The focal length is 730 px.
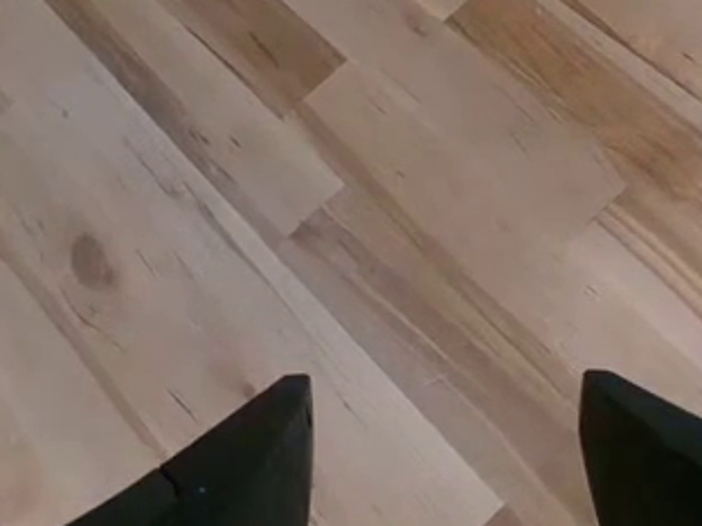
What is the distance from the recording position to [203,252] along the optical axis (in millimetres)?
337

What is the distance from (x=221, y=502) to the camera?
66 mm

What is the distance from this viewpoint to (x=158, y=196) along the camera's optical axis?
0.354 metres

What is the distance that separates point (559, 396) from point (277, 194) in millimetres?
154

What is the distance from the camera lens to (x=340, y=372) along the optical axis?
30.2 centimetres

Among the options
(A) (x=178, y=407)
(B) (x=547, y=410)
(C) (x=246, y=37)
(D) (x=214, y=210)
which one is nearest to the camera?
(B) (x=547, y=410)

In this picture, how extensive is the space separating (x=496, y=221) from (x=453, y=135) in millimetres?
47

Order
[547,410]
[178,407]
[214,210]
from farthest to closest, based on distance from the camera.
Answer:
[214,210], [178,407], [547,410]

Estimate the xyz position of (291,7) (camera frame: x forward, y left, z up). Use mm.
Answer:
(377, 30, 130)

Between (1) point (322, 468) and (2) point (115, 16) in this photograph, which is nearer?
(1) point (322, 468)

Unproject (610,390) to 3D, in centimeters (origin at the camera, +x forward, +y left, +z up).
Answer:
(9.6, -3.5, -1.7)

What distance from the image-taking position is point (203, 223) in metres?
0.342

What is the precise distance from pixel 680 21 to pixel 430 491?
23.6cm

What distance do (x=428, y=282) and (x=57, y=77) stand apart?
23.3 centimetres

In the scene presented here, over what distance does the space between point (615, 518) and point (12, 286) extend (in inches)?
12.89

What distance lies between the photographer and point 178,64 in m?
0.380

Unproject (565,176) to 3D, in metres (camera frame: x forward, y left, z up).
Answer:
(0.312, -0.093, 0.037)

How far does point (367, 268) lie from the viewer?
317 millimetres

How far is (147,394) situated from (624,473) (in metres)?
0.262

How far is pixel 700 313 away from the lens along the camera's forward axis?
0.279 metres

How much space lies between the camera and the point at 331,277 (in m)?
0.319

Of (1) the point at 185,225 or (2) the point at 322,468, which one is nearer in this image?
(2) the point at 322,468

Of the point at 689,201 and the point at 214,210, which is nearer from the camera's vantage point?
the point at 689,201
